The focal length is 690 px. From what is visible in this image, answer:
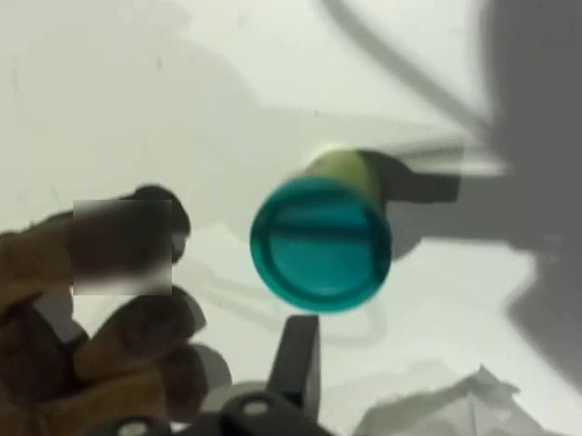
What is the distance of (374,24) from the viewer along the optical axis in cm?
26.0

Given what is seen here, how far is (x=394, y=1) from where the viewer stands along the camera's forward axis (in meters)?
0.25

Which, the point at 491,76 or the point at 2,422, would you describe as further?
the point at 2,422

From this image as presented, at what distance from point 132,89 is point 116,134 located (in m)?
0.02

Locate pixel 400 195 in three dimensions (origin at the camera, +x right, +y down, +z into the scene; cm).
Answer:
(4.6, -0.9, 28.5)

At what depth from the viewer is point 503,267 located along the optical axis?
11.32 inches

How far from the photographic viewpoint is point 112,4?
282 millimetres

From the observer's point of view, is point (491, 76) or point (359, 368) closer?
point (491, 76)

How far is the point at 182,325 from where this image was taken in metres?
0.33

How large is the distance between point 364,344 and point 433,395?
0.140 feet

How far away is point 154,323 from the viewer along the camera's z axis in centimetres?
31.8

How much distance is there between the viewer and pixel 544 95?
254mm

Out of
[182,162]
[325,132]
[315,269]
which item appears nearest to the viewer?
[315,269]

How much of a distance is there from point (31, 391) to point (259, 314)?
0.342 feet

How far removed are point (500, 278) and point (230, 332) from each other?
13.1 cm

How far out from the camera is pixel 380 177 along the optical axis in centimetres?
28.1

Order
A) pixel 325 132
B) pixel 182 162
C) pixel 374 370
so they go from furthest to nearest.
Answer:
1. pixel 374 370
2. pixel 182 162
3. pixel 325 132

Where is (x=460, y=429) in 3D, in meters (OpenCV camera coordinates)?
(0.079, 0.099, 0.310)

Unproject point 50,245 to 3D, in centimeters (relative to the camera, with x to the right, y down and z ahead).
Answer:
(-9.0, 1.1, 27.4)

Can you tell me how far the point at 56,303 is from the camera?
1.154ft

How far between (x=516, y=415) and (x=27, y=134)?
256 millimetres

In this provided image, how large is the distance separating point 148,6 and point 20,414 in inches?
7.20
